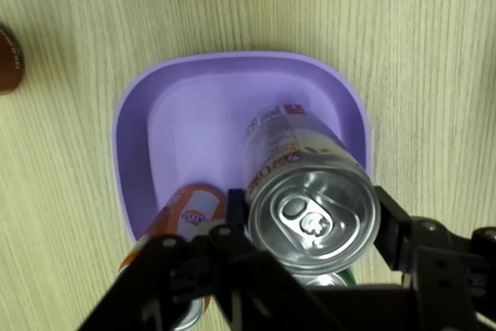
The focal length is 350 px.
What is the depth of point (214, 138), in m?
0.277
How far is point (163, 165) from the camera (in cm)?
28.9
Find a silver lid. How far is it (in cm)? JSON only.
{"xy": [313, 220], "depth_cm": 14.8}
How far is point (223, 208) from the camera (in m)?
0.269
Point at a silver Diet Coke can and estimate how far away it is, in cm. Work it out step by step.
Position in the image: (311, 197)
Edge pixels: (245, 193), (372, 185)
Apparent span = √((372 - 245)² + (193 - 185)²) = 127 px
Physical span ≈ 5.3 cm
Distance from the camera = focal length × physical span / apparent span = 350 × 5.3 / 127 = 14.6 cm
